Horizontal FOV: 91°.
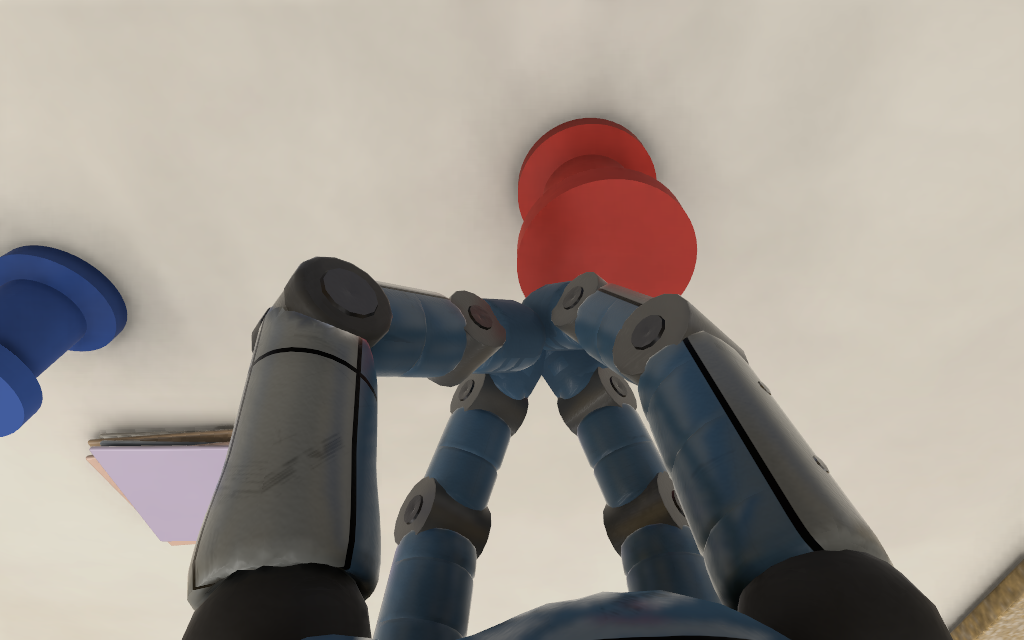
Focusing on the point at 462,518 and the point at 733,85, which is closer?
the point at 462,518

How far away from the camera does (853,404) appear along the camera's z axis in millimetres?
264

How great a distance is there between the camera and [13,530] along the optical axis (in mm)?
345

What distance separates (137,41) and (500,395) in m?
0.174

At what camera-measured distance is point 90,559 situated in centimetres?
36.6

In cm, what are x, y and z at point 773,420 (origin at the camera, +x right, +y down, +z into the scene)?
(2.9, 1.1, 5.6)

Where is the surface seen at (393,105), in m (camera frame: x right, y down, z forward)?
(-0.042, -0.077, 0.181)

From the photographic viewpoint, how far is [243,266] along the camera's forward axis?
8.69 inches

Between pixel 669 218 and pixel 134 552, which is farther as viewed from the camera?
pixel 134 552

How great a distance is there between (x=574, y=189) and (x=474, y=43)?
0.239 ft

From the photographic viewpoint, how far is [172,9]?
16.4 cm

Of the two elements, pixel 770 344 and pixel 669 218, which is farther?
pixel 770 344

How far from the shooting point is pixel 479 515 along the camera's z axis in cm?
10.6

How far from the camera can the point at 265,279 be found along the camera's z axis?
22.4 centimetres

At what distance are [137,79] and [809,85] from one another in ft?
0.766

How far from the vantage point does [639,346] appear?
0.249 ft

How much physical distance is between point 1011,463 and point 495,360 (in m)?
0.354

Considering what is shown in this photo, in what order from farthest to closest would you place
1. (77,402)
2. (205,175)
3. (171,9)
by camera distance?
(77,402), (205,175), (171,9)

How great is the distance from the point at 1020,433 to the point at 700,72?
27.7 cm

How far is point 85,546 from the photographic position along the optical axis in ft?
1.168

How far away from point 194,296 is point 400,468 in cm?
14.4

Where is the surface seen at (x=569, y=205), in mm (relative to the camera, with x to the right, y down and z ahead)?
(16, -31, 137)

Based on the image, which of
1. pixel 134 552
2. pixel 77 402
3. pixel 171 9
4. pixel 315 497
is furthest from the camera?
pixel 134 552
